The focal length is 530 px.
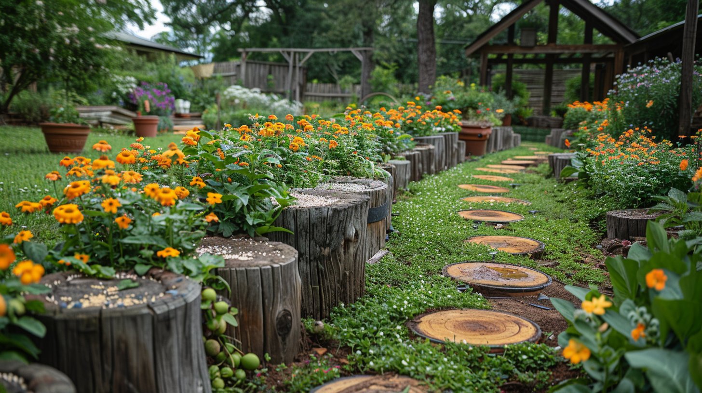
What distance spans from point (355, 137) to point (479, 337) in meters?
2.75

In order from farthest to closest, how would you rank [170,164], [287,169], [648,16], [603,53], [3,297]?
[648,16], [603,53], [287,169], [170,164], [3,297]

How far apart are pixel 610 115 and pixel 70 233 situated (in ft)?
25.9

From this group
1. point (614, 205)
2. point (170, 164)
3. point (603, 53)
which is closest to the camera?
point (170, 164)

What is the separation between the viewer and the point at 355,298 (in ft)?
10.1

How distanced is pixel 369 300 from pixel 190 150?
1366mm

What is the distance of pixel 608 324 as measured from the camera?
1.85 meters

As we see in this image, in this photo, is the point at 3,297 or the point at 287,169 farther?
the point at 287,169

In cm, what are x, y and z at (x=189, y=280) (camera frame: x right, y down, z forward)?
(-58, 30, 189)

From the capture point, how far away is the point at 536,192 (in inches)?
256

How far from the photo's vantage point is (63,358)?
1569 millimetres

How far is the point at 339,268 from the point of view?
2.95 m

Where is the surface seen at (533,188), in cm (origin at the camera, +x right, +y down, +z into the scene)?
(236, -10, 682)

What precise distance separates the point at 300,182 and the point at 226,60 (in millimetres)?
27632

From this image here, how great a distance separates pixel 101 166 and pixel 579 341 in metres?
1.80

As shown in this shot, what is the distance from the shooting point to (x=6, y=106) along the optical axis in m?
9.48

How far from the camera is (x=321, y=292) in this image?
288 cm

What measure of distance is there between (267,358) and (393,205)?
3.39 metres

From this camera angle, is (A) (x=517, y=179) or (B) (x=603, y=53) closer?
(A) (x=517, y=179)

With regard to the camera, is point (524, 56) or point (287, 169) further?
point (524, 56)

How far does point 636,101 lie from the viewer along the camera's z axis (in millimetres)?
7164

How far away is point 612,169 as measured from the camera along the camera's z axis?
4859 millimetres

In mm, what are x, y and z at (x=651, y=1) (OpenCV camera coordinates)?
(10829, -7043, 19047)
